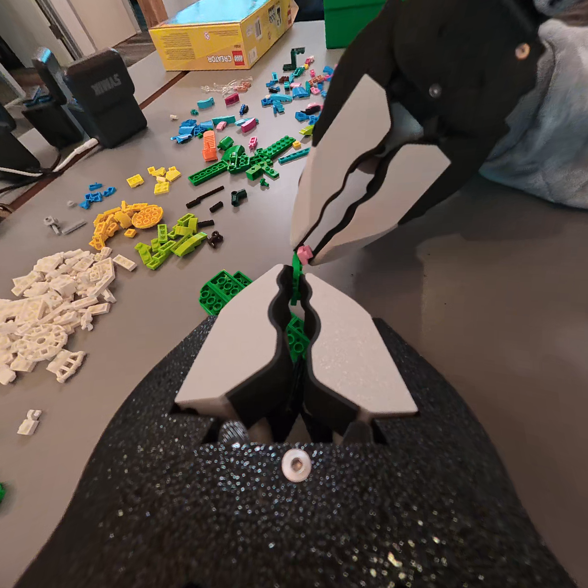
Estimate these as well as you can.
- At what distance from the camera does the pink brick near (x=304, y=253) appear?
Options: 14.3 centimeters | 6.7 centimeters
- 14.3 centimeters
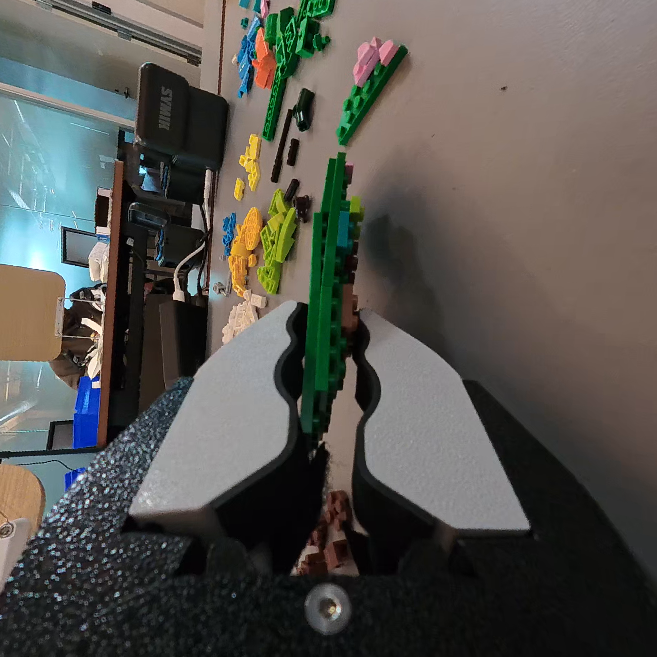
- At what distance from the camera does the long green brick assembly near (x=329, y=251) appear?
Options: 16.9 centimeters | 24.3 centimeters | 11.7 centimeters
- 11.7 centimeters
